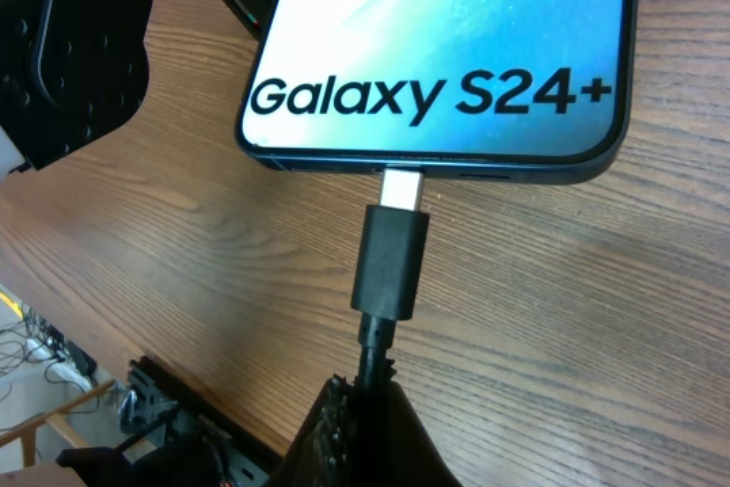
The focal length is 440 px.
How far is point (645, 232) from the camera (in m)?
0.254
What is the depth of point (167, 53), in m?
0.449
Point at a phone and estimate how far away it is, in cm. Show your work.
Position in the image: (452, 87)
Endpoints: (246, 91), (630, 91)
Apparent span = 630 - 246 = 384 px
Real span: about 7.5 cm
Depth = focal length * real span / apparent span = 440 * 7.5 / 384 = 8.6 cm
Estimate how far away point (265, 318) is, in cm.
41.5
